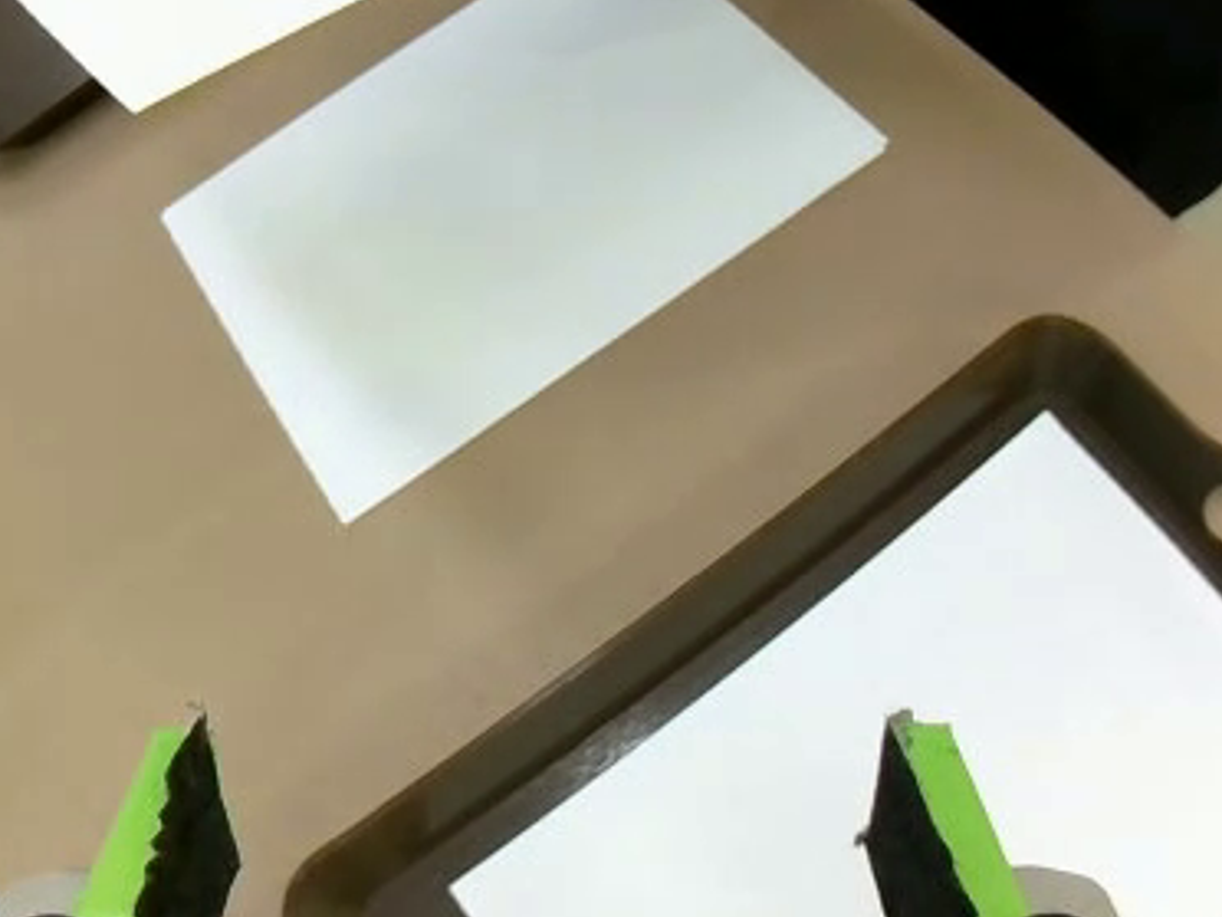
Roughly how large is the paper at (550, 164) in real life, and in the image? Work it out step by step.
True size: about 29.6 cm
Edge pixels: (252, 369), (753, 26)
Apparent size = sqrt((753 - 252)^2 + (369 - 26)^2) = 607 px
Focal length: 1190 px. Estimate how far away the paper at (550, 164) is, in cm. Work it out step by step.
Depth = focal length * true size / apparent size = 1190 * 29.6 / 607 = 58.0 cm
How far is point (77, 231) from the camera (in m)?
0.599
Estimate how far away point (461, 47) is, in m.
0.594
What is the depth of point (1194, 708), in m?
0.387
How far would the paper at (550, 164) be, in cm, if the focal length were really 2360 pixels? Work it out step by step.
Depth = focal length * true size / apparent size = 2360 * 29.6 / 607 = 115.1 cm
